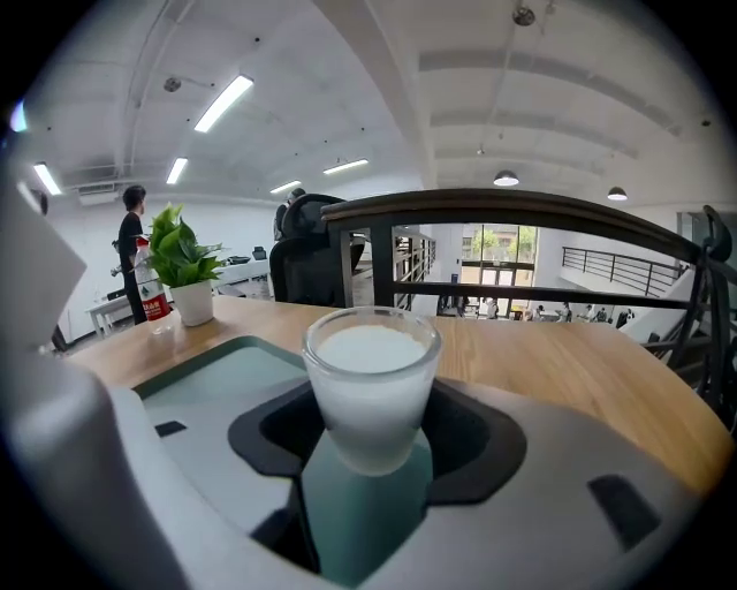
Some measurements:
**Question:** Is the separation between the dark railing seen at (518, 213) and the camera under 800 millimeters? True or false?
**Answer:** true

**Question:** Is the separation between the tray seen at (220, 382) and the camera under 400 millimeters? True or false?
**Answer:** true

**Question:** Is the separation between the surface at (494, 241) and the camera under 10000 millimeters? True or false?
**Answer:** true

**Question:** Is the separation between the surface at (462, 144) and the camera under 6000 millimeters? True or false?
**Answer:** true

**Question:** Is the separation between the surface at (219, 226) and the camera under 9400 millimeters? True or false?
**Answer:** true

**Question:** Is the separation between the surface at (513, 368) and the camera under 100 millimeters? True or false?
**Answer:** false

